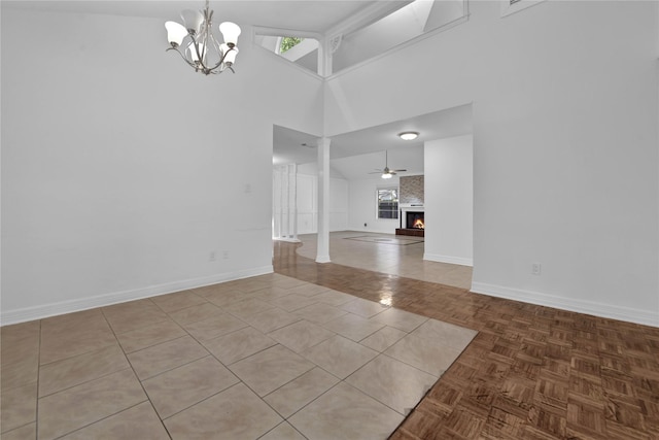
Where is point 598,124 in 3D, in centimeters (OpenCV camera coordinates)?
(257, -91, 253)

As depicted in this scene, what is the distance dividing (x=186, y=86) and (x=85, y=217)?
6.20 feet

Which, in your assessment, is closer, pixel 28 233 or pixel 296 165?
pixel 28 233

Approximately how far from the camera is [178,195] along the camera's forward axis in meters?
3.26

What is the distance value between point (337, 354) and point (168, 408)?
1.01 m

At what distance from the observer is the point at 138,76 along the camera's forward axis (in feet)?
9.67

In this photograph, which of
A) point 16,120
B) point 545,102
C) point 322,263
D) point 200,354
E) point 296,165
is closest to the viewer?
point 200,354

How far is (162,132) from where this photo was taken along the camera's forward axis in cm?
312

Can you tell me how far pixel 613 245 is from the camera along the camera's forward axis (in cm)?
250

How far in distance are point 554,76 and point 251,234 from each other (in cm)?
409

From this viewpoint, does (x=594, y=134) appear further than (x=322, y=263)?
No

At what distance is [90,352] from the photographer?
6.17 ft

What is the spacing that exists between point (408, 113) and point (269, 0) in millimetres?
2306

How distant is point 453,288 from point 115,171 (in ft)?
13.8

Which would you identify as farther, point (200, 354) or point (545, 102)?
point (545, 102)

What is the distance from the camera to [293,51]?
6852 millimetres

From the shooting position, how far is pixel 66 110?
2568 millimetres

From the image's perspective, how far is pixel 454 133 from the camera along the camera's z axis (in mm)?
4625

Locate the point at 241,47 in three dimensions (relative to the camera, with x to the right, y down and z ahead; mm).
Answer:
(-1256, -2454, 3771)

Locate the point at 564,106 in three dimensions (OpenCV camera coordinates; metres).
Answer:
(2.39, -1.15, 2.69)

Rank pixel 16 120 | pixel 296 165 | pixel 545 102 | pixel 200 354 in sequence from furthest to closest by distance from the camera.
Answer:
pixel 296 165 > pixel 545 102 > pixel 16 120 > pixel 200 354

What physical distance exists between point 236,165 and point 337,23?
309 centimetres

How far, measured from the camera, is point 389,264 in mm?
4984
